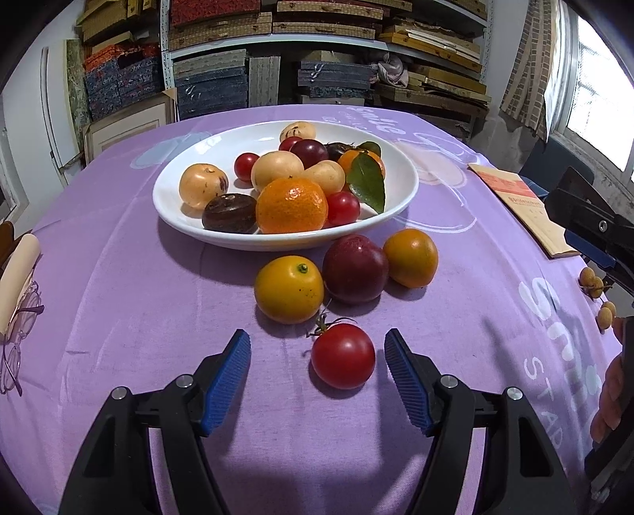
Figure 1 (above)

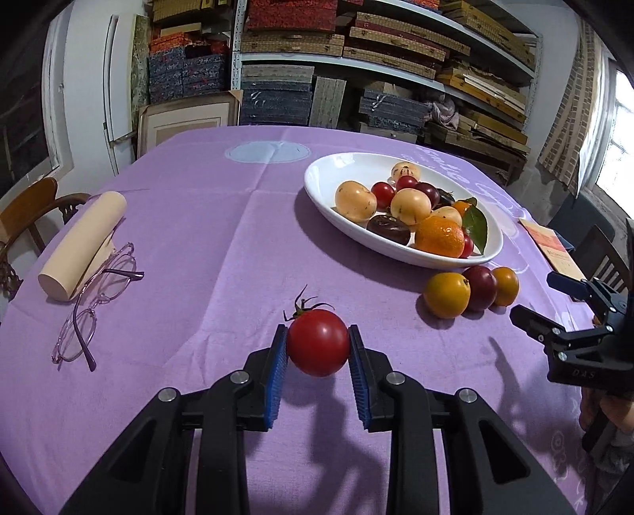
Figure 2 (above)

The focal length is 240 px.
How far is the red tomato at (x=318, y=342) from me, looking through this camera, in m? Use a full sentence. From the lens, the red tomato at (x=318, y=342) is about 0.099 meters away.
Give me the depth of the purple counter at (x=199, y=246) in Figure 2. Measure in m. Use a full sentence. The estimated depth of the purple counter at (x=199, y=246) in Figure 2 from the camera is 0.212 meters.
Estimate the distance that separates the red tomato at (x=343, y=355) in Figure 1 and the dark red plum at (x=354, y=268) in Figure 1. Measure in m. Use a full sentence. The vector from the red tomato at (x=343, y=355) in Figure 1 to the dark red plum at (x=354, y=268) in Figure 1 has a length of 0.048 meters.
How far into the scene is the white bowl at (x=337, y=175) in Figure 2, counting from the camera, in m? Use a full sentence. The white bowl at (x=337, y=175) in Figure 2 appears at a camera distance of 0.313 meters.
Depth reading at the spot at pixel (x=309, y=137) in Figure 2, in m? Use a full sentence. The distance from the camera to the spot at pixel (x=309, y=137) in Figure 2 is 0.526 meters.
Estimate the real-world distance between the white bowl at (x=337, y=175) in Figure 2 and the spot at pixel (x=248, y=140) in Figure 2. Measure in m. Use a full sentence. The Euclidean distance from the white bowl at (x=337, y=175) in Figure 2 to the spot at pixel (x=248, y=140) in Figure 2 measures 0.288 meters.
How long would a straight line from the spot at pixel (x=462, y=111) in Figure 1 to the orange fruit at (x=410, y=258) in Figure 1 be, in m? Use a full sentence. The direct distance between the spot at pixel (x=462, y=111) in Figure 1 and the orange fruit at (x=410, y=258) in Figure 1 works out to 1.577 meters.
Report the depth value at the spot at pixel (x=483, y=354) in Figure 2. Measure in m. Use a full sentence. The spot at pixel (x=483, y=354) in Figure 2 lies at roughly 0.158 meters from the camera.
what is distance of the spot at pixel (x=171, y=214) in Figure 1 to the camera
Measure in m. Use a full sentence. The distance between the lens and the spot at pixel (x=171, y=214) in Figure 1 is 0.155 meters.
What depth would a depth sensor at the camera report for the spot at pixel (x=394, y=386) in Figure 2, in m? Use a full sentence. Along the camera's viewing axis, the spot at pixel (x=394, y=386) in Figure 2 is 0.070 meters out.
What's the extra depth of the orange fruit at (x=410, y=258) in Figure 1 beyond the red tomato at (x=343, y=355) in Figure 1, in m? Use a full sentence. The front-to-back separation from the red tomato at (x=343, y=355) in Figure 1 back to the orange fruit at (x=410, y=258) in Figure 1 is 0.041 meters.
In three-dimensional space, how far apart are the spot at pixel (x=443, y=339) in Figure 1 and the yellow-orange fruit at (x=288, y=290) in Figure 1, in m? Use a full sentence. The straight-line distance between the spot at pixel (x=443, y=339) in Figure 1 and the yellow-orange fruit at (x=288, y=290) in Figure 1 is 0.101 meters.
